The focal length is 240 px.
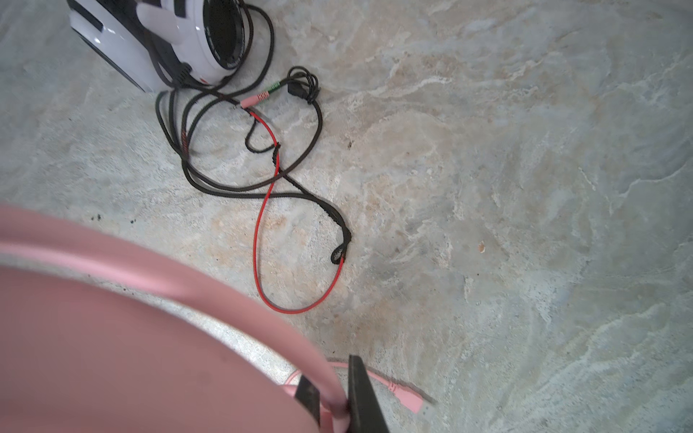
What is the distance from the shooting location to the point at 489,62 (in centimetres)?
27.5

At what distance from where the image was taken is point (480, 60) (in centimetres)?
27.6

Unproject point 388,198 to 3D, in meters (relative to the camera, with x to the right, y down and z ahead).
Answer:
(0.061, -0.035, 0.271)

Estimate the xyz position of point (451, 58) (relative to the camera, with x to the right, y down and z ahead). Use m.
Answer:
(0.136, -0.188, 0.280)

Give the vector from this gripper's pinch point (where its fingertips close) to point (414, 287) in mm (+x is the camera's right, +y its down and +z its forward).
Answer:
(87, 4, 166)

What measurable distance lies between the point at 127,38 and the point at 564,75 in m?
0.44

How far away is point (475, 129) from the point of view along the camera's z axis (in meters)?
0.27

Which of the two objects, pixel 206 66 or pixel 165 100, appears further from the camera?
pixel 165 100

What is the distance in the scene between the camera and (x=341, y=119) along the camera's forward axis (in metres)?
0.29

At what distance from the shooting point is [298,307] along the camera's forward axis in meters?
0.27

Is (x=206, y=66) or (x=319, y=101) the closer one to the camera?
(x=206, y=66)

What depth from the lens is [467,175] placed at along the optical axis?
0.27 m

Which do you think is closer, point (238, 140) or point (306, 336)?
point (306, 336)

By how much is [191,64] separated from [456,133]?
285mm

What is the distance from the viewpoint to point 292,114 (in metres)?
0.29

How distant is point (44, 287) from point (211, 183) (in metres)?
0.28

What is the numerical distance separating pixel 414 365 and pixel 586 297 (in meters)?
0.18

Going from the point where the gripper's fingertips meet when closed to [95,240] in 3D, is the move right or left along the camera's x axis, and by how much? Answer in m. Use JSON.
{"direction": "left", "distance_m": 0.036}

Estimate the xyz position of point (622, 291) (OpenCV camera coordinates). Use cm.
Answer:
(28.6, 5.2, 24.1)

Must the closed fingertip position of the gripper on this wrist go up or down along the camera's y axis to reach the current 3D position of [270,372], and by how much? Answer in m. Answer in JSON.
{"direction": "down", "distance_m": 0.092}

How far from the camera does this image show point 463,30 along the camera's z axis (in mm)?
281

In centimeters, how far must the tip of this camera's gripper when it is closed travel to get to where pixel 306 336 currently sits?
18.2

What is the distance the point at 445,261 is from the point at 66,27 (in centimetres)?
57.3

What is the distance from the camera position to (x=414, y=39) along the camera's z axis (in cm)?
28.6

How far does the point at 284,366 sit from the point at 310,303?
0.07 metres
